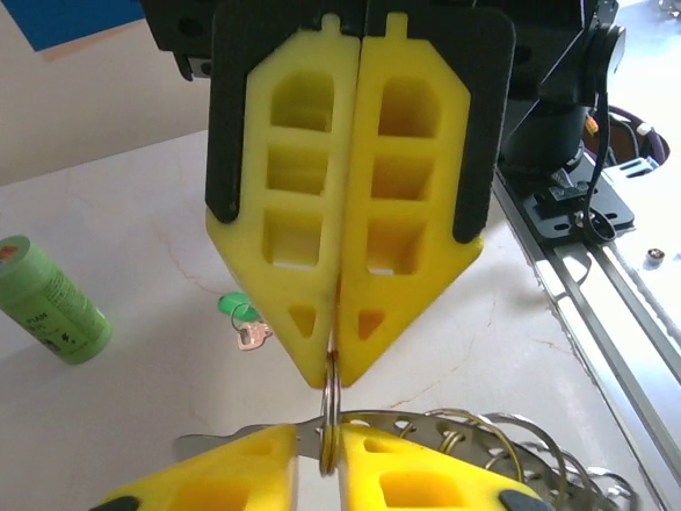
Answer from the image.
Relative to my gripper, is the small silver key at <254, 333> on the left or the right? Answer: Left
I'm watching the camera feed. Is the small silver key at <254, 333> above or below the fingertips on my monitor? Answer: Above
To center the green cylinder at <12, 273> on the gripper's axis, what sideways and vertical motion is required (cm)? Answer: Left: 21.0 cm and down: 6.1 cm
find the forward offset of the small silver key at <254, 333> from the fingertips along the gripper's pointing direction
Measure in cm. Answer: 23.4 cm
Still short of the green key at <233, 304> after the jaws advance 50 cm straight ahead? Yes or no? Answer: No
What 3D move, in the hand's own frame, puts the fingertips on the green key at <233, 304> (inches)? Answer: Left: 2.7 in, down: 4.5 in and forward: 10.4 in
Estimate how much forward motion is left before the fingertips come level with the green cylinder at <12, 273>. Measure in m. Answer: 0.214 m
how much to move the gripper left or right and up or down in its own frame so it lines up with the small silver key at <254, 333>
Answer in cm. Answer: Left: 4.7 cm and down: 12.2 cm
